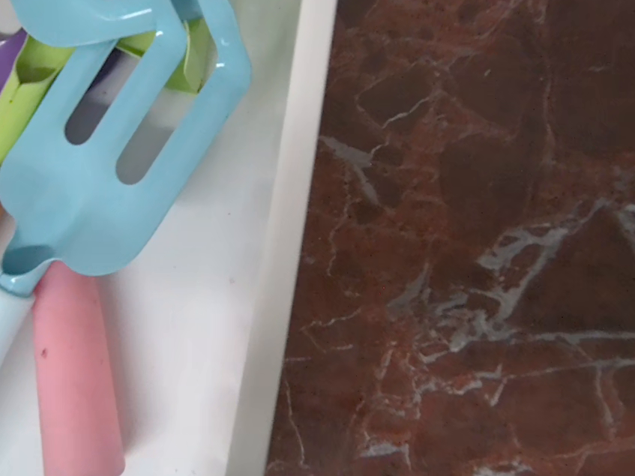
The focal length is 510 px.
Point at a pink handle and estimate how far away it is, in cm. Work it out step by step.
Location: (82, 441)
Edge pixels: (38, 381), (111, 374)
Size in pixels = sqrt((111 - 38)^2 + (381 - 374)^2) = 73 px
Real size ≈ 2.2 cm
Depth = focal length * real size / size in pixels = 510 * 2.2 / 73 = 15.4 cm
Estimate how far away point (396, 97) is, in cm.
18.2
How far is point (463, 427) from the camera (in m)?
0.166
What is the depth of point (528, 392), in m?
0.164
